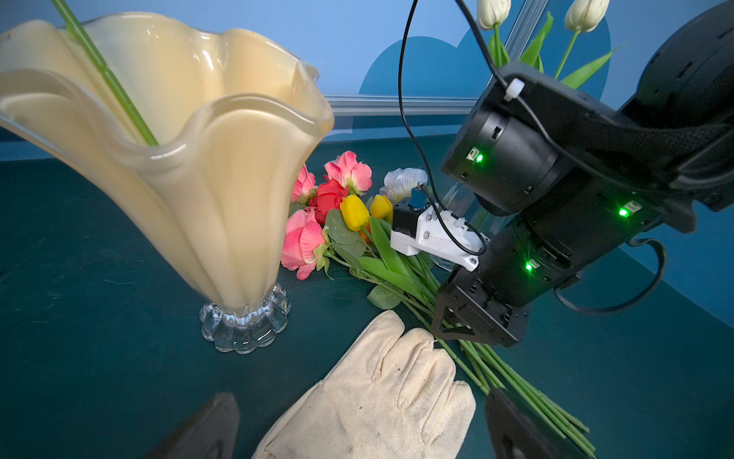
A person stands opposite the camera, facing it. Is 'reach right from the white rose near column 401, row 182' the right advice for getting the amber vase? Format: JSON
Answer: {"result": "yes"}
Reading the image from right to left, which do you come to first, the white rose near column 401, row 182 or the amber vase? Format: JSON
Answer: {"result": "the white rose"}
